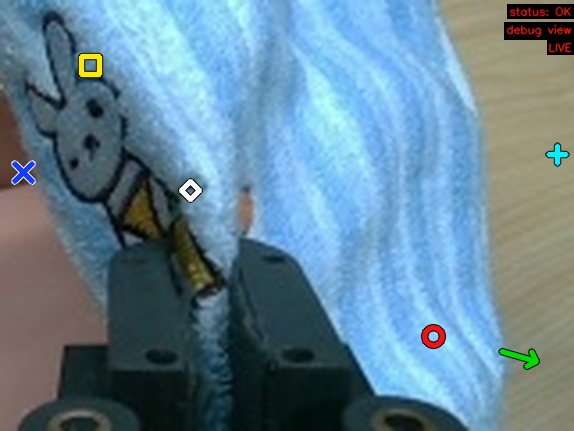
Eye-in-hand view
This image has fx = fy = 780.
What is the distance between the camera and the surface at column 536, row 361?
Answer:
Around 371mm
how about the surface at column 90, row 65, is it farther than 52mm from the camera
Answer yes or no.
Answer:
Yes
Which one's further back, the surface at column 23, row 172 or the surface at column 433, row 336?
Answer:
The surface at column 23, row 172
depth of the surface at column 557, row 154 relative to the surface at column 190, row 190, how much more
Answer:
Around 392mm
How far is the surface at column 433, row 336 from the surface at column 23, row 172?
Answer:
Around 258mm
